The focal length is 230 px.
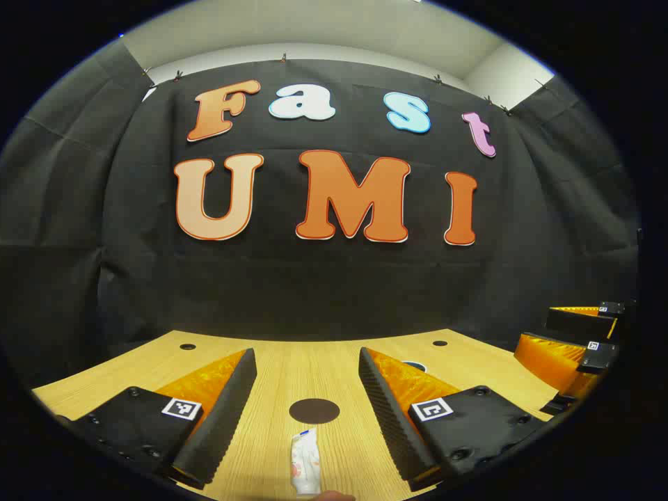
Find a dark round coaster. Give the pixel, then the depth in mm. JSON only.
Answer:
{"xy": [314, 410], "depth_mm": 301}

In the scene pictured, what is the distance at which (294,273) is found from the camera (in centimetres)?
61.4

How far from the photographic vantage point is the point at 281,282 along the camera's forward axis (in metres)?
0.61

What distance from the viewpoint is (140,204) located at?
0.48 m

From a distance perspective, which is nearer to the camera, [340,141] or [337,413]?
[337,413]

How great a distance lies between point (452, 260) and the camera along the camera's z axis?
695 millimetres

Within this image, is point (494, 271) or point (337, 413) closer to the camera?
point (337, 413)

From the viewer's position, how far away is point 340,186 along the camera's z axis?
0.59m

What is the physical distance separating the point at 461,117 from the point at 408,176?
0.48m

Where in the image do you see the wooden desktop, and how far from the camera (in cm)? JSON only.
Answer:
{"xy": [280, 376], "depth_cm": 42.2}

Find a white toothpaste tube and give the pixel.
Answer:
[305,470]

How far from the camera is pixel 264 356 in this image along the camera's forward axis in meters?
0.51

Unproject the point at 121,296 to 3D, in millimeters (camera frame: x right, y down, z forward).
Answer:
(-685, 166, 460)

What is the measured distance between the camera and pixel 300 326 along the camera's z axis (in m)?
0.63

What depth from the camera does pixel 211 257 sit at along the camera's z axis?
0.56 meters

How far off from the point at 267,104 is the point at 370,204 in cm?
51.1

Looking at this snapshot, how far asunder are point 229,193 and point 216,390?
0.59 metres

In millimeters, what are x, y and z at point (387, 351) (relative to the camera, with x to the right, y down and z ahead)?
(169, 335, 587)

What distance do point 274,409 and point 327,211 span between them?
547mm

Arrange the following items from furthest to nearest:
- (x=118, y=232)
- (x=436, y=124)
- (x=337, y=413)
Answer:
(x=436, y=124), (x=118, y=232), (x=337, y=413)
